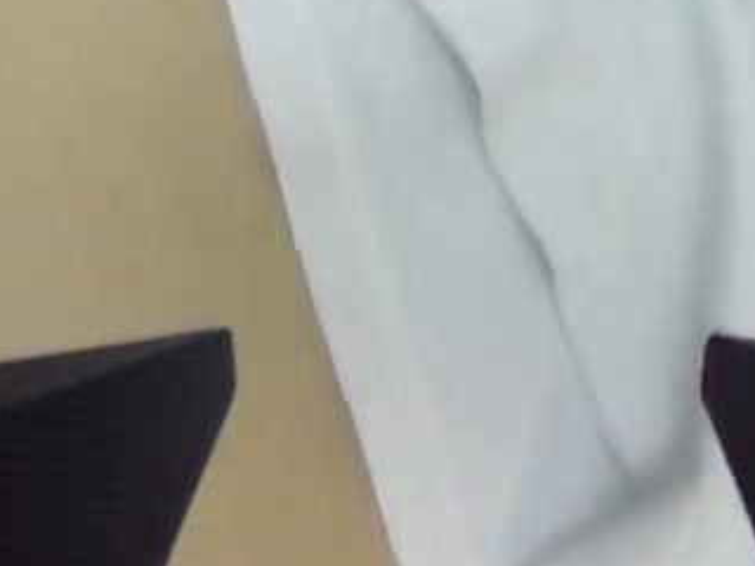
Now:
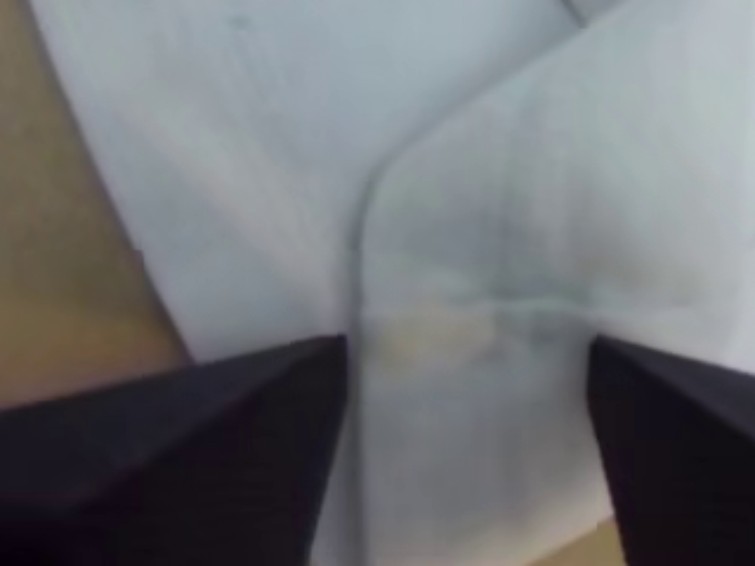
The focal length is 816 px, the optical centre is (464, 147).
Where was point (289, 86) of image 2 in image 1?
[502, 526]
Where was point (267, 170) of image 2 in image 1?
[487, 562]
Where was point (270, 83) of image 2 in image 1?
[493, 525]
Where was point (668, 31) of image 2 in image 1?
[699, 503]
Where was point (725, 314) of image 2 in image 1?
out of view
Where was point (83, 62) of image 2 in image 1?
[409, 510]
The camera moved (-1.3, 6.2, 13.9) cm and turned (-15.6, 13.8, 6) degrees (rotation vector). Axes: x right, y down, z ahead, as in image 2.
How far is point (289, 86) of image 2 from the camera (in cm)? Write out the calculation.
In image 1: (502, 526)
Lens distortion: too large to triangulate
Depth ≈ 11.6 cm
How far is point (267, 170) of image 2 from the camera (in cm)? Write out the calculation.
In image 1: (487, 562)
Lens distortion: too large to triangulate
Depth ≈ 11.5 cm
